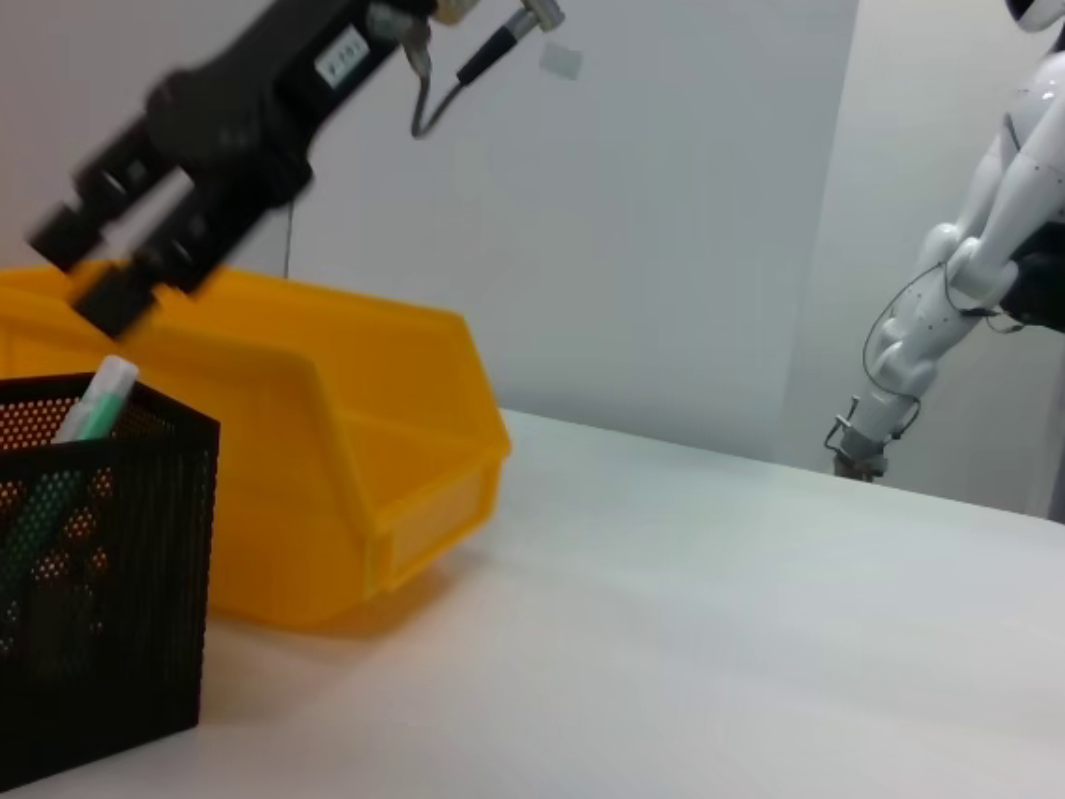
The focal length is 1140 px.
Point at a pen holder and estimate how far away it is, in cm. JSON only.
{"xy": [75, 545], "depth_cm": 34.4}
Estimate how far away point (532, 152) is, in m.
0.845
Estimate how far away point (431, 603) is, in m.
0.514
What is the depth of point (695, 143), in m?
0.821
